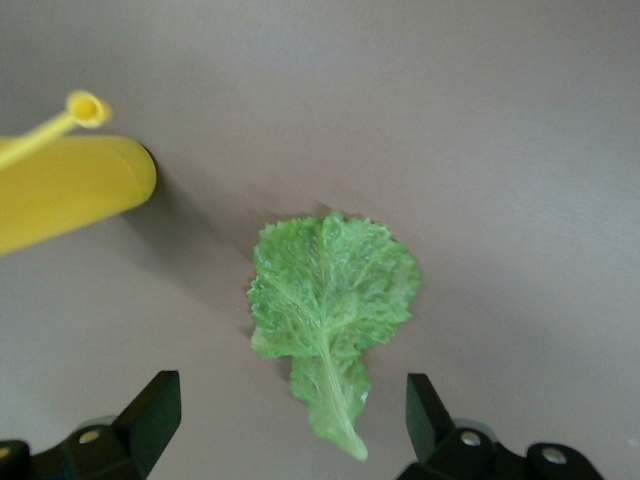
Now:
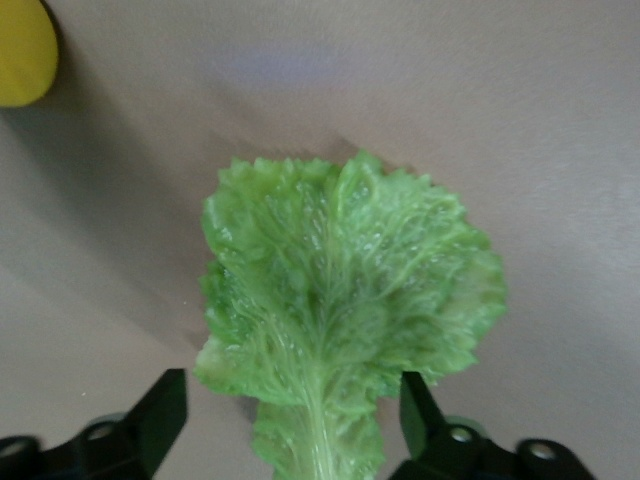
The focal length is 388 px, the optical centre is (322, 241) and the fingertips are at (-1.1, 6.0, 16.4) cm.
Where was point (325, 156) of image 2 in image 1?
[313, 214]
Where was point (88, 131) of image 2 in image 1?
[174, 215]
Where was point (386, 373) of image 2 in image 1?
[364, 333]
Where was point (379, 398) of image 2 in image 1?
[362, 349]
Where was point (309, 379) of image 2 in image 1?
[320, 339]
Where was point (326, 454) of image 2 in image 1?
[336, 383]
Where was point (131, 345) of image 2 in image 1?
[204, 341]
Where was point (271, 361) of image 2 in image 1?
[297, 333]
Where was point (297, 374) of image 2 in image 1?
[313, 338]
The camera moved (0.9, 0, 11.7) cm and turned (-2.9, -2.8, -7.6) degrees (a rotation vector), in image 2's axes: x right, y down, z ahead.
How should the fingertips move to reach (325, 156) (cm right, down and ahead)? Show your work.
Match in image 1: (313, 214)
Lens distortion: small
With the camera's turn undone = (313, 214) rotated by (2.9, 2.8, 7.6) degrees = (337, 195)
Shift in y = 195 - 156 = 39 px
Pixels from centre = 195 - 241 = -46 px
Depth = (focal length * move down - pixels from centre * move ahead) / shift = (388 * 0 - (-46) * 11.7) / 39 = (0 - (-538.2)) / 39 = 538.2 / 39 = 13.8 cm
Right of the camera = (x - centre x) * depth / focal length = (325 - 322) * 13.8 / 388 = 0.1 cm
Down from the camera = (y - centre y) * depth / focal length = (156 - 241) * 13.8 / 388 = -3.0 cm
Offset = (right, down, depth) - fingertips = (0.1, -3.0, 13.8) - (-1.1, 6.0, 16.4) = (1.2, -9.0, -2.6) cm
Between the fingers? no
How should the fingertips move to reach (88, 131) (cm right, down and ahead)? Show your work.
Match in image 1: (174, 215)
Lens distortion: small
With the camera's turn undone = (174, 215) rotated by (2.9, 2.8, 7.6) degrees = (200, 178)
Shift in x = 200 - 88 = 112 px
Pixels from centre = 200 - 322 = -122 px
Depth = (focal length * move right - pixels from centre * move ahead) / shift = (388 * 0.9 - (-122) * 11.7) / 112 = (349.2 - (-1427.4)) / 112 = 1776.6 / 112 = 15.9 cm
Right of the camera = (x - centre x) * depth / focal length = (88 - 322) * 15.9 / 388 = -9.6 cm
Down from the camera = (y - centre y) * depth / focal length = (131 - 241) * 15.9 / 388 = -4.5 cm
Offset = (right, down, depth) - fingertips = (-9.6, -4.5, 15.9) - (-1.1, 6.0, 16.4) = (-8.5, -10.5, -0.5) cm
Between the fingers? no
